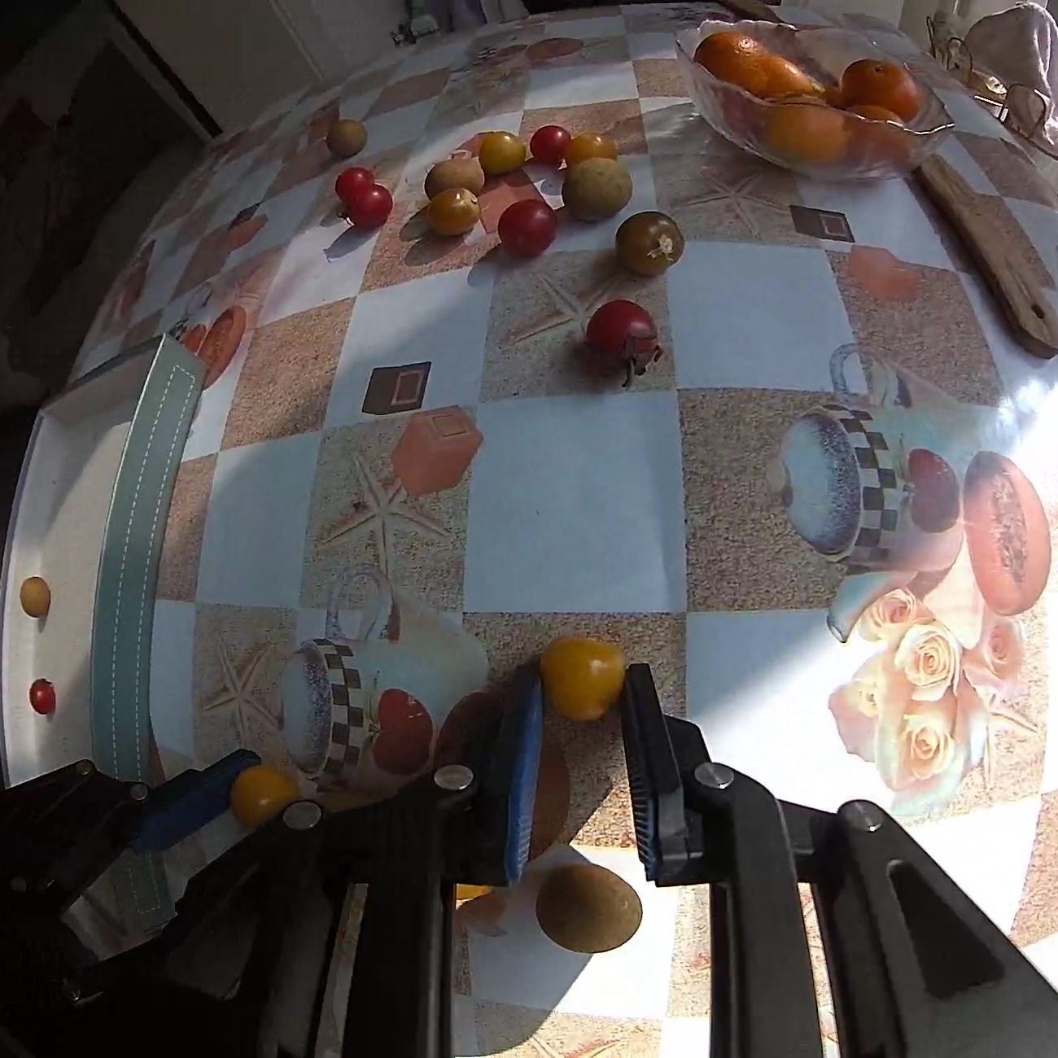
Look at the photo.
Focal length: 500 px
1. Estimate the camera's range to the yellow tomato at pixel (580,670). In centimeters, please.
Around 11.4 centimeters.
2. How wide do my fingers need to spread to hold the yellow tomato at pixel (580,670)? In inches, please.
0.8 inches wide.
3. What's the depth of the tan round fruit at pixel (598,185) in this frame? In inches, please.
The camera is 5.7 inches from the tan round fruit at pixel (598,185).
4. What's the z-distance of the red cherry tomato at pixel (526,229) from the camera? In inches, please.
5.9 inches, roughly.
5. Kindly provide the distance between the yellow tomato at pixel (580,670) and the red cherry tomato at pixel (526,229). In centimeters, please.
It comes to 14.7 centimeters.
